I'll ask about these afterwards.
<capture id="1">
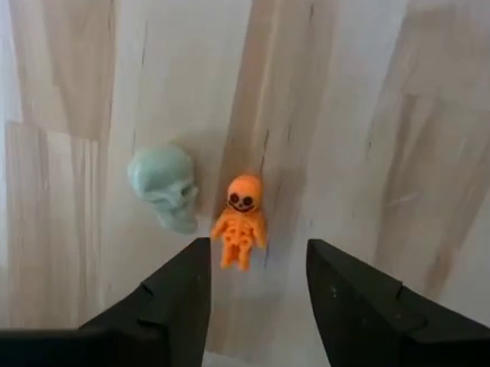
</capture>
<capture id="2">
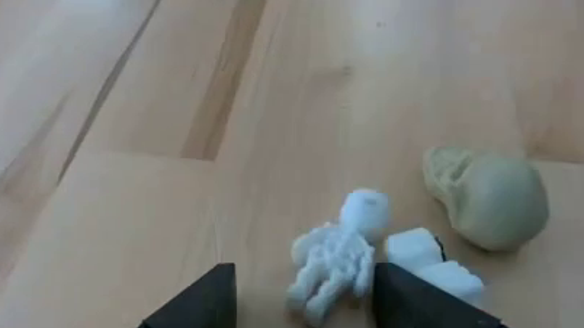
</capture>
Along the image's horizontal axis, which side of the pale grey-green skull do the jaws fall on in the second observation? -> left
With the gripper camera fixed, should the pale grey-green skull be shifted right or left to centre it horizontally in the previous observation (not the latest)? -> right
